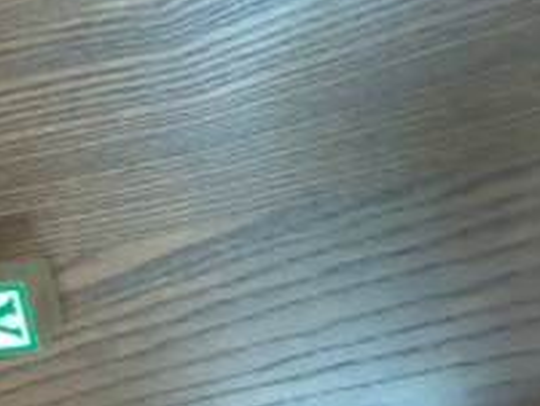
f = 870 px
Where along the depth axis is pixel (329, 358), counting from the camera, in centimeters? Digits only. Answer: 35.9
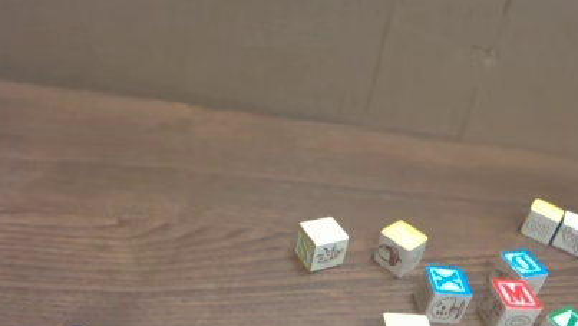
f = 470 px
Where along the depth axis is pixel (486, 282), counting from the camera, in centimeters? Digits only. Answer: 38.3
